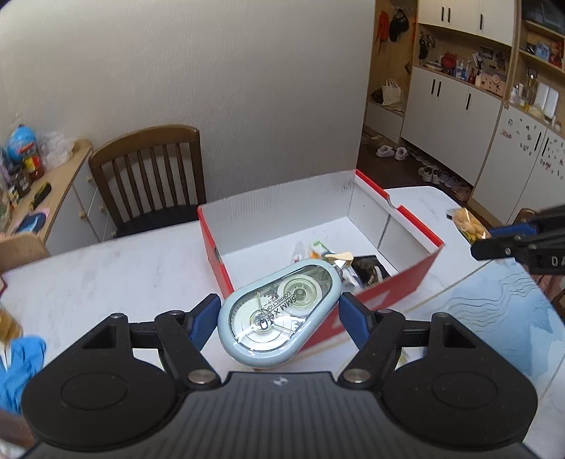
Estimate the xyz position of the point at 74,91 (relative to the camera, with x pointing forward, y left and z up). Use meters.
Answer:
(0.658, 0.776, 0.545)

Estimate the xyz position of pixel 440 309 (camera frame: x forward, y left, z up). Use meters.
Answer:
(0.360, -0.262, -0.121)

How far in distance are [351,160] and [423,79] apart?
58.29 inches

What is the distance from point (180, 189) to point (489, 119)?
2223 mm

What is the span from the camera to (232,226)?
0.41 metres

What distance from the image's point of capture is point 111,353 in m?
0.06

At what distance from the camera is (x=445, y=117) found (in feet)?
6.04

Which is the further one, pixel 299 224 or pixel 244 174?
pixel 244 174

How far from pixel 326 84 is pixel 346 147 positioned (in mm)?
387

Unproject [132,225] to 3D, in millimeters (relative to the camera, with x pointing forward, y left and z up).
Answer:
(997, 618, 40)

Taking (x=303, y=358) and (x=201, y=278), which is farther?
(x=201, y=278)

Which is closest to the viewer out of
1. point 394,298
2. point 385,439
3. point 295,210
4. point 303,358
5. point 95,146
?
point 385,439

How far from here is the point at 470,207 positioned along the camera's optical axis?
1.87 m

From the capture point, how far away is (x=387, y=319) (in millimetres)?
94

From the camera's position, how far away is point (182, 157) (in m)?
0.99

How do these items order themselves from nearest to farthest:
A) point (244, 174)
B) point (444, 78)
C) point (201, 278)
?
point (201, 278), point (244, 174), point (444, 78)

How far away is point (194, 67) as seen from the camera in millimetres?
824

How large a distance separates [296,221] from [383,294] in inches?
8.47

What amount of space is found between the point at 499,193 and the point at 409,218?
199.3 centimetres

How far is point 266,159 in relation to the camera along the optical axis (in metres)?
1.23

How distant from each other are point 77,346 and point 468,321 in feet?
1.58

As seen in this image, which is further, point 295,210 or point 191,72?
point 191,72

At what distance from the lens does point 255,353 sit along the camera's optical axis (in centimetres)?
12.3
